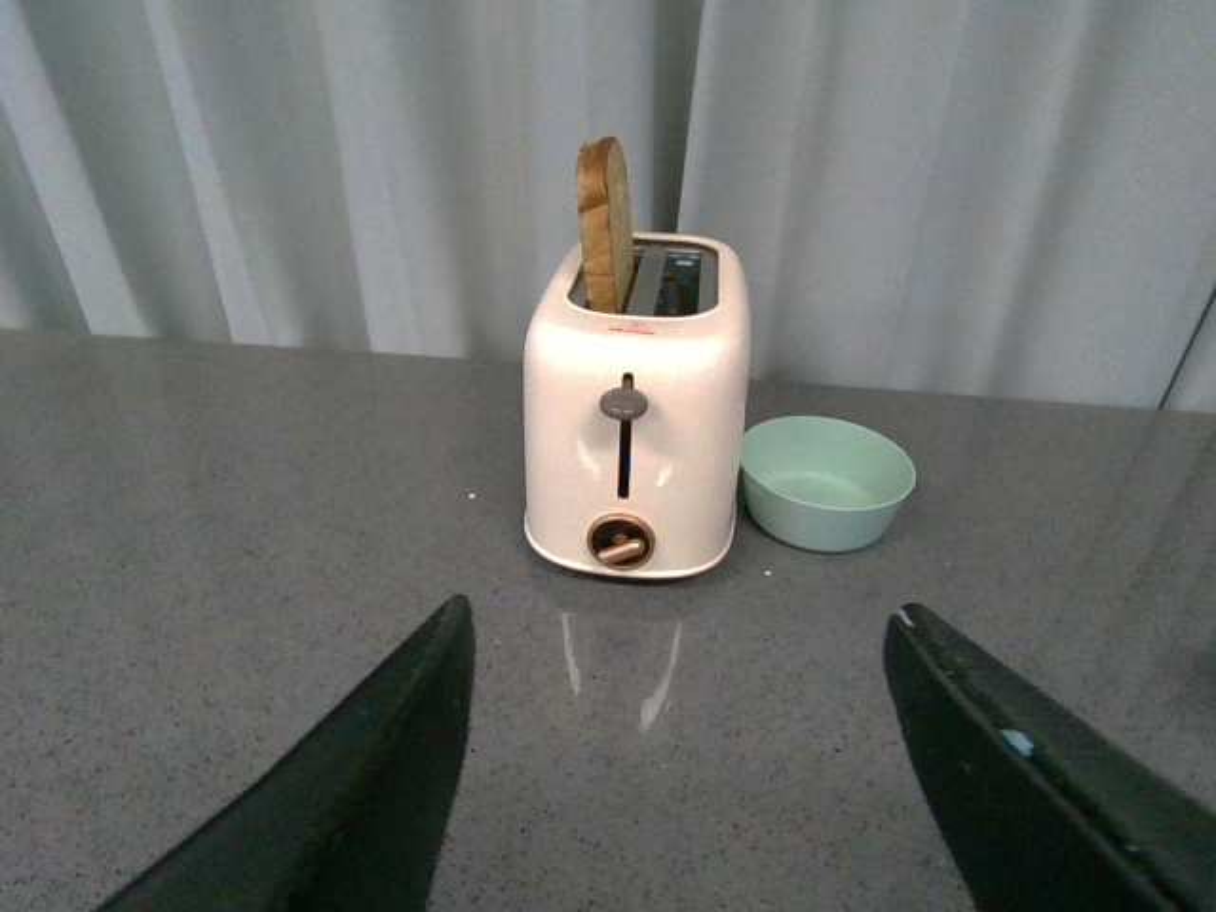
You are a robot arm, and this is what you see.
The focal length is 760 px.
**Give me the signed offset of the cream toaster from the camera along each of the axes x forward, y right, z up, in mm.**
(364, 14, 35)

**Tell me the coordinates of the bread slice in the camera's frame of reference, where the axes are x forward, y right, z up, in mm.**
(412, -1, 132)

